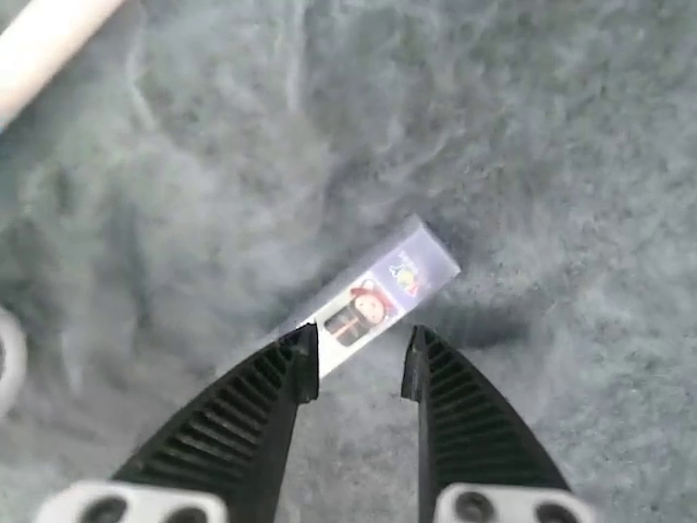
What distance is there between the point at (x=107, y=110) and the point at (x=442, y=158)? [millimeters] 87mm.
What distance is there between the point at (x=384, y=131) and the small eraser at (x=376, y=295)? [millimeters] 43mm.
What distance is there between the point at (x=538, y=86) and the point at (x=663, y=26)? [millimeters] 30mm.
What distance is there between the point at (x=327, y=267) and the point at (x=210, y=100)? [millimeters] 53mm.
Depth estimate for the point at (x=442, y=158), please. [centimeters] 12.7cm.
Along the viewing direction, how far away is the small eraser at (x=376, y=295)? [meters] 0.132m.
